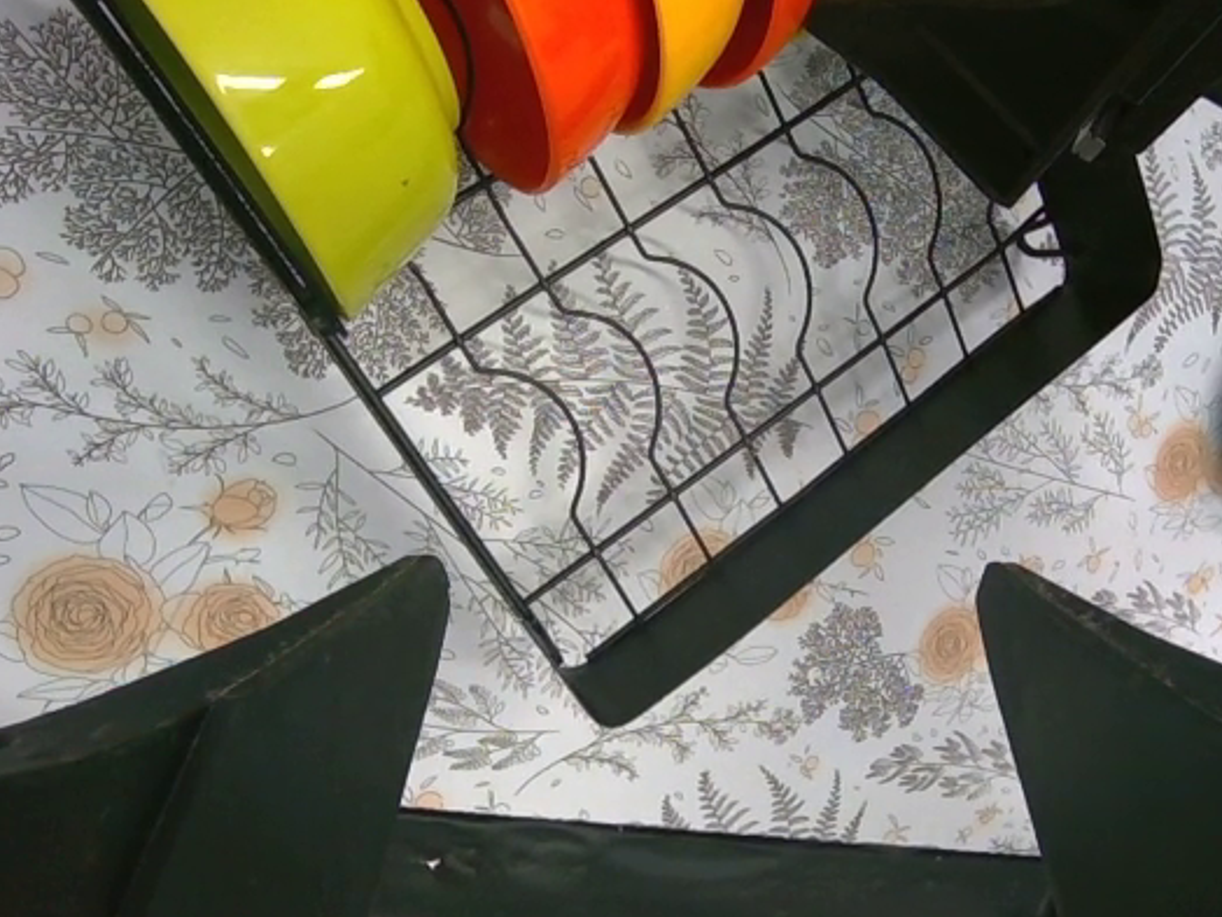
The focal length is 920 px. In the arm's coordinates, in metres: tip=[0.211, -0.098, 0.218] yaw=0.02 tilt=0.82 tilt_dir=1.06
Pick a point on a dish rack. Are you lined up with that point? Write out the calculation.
Dish rack: at (626, 619)
Spot straight below the gripper: (445, 424)
Gap right in the image ≈ 0.067 m
Gap up in the image ≈ -0.084 m
Image right, in the arm's axes = (cos(yaw), sin(yaw)) = (cos(0.02), sin(0.02)) = (1.000, 0.020)
Image up, in the arm's axes = (-sin(yaw), cos(yaw)) = (-0.020, 1.000)
Move = gap right × image right + gap up × image up = 0.067 × (1.000, 0.020) + (-0.084) × (-0.020, 1.000) = (0.069, -0.083) m
Target = tip + move = (0.211, -0.098) + (0.069, -0.083) = (0.280, -0.181) m
Length of the move = √(0.069² + (-0.083)²) = 0.108 m
Lined up (within 0.02 m)? 0.108 ≥ 0.02, so no
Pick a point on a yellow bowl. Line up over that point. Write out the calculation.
Yellow bowl: at (283, 24)
Spot straight below the gripper: (445, 424)
Gap right in the image ≈ -0.051 m
Gap up in the image ≈ 0.098 m
Image right, in the arm's axes = (cos(yaw), sin(yaw)) = (cos(0.02), sin(0.02)) = (1.000, 0.020)
Image up, in the arm's axes = (-sin(yaw), cos(yaw)) = (-0.020, 1.000)
Move = gap right × image right + gap up × image up = -0.051 × (1.000, 0.020) + 0.098 × (-0.020, 1.000) = (-0.053, 0.097) m
Target = tip + move = (0.211, -0.098) + (-0.053, 0.097) = (0.158, -0.001) m
Length of the move = √((-0.053)² + 0.097²) = 0.111 m
Already lined up (within 0.02 m)? 0.111 ≥ 0.02, so no
